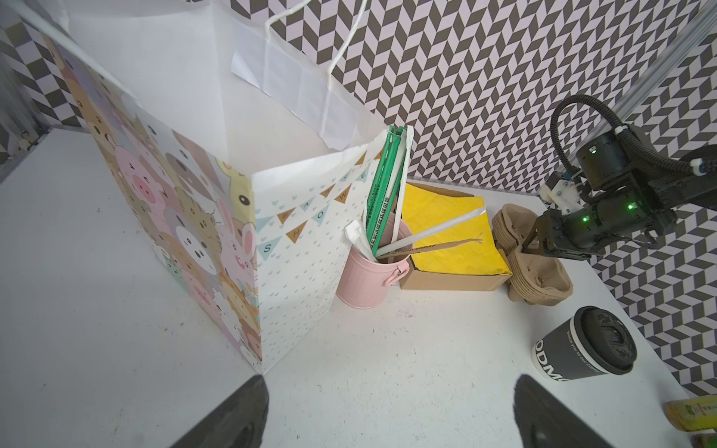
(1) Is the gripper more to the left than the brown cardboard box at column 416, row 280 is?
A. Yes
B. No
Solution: A.
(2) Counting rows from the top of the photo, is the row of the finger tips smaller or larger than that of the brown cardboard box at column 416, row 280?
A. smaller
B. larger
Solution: B.
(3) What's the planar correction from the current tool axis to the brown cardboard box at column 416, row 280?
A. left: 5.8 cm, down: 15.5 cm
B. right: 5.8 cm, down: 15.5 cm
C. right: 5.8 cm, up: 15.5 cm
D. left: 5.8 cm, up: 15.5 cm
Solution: B.
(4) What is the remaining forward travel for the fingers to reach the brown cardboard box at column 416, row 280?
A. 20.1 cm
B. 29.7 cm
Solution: B.
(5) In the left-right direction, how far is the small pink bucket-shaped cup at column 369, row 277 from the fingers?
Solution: left: 1.7 cm
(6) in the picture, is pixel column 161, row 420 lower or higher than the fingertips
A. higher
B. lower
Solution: B.
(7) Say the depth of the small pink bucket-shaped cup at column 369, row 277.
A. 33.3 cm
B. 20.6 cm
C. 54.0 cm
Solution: A.
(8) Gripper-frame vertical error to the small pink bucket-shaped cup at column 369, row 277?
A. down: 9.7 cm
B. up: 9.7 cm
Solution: A.
